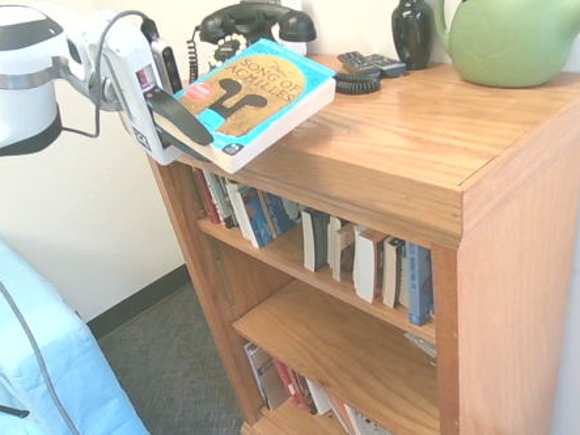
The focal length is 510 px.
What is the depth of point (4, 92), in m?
0.62
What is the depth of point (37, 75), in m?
0.63
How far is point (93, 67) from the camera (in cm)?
60.9
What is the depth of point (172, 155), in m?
0.71
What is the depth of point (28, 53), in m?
0.60
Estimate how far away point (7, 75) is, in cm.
60.4
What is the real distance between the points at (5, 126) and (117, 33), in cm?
21.5
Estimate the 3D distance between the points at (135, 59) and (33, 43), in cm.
14.2
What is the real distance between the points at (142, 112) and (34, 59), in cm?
13.9
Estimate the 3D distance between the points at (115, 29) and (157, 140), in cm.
15.0
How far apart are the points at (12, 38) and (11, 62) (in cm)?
2.6
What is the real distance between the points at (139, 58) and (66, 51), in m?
0.14
